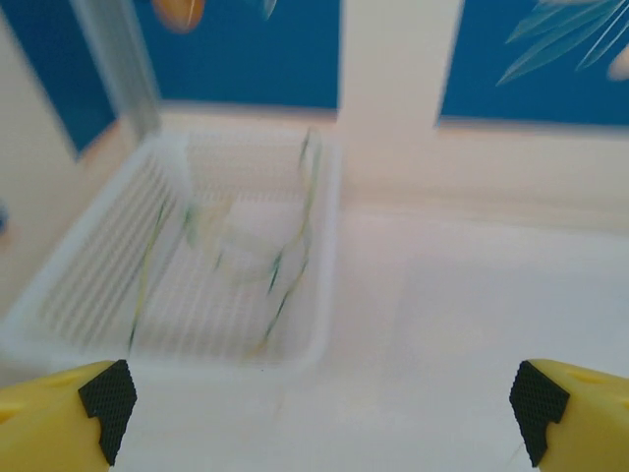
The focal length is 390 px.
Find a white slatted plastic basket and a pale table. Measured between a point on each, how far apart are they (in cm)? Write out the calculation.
White slatted plastic basket: at (329, 246), depth ≈ 36.1 cm
Pale table: at (472, 324), depth ≈ 41.8 cm
Offset in the image plane ≈ 17.9 cm
Depth offset = 41.8 − 36.1 = 5.7 cm
Distance = √(offset in the image plane² + depth offset²) = √(17.9² + 5.7²) = 18.8 cm
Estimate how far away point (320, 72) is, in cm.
46.3
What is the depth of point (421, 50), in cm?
42.9
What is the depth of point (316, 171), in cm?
50.8
